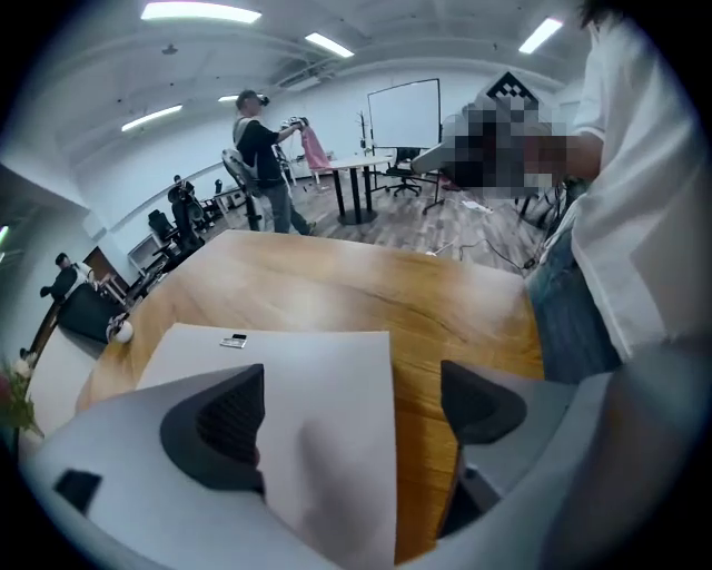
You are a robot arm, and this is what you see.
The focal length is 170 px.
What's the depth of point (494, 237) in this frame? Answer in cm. 156.4 cm
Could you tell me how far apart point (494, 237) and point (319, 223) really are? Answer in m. 2.253 m
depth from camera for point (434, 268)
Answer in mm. 284 mm
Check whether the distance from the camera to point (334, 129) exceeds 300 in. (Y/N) N
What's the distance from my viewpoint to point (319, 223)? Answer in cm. 229.2 cm
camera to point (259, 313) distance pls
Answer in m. 0.257 m
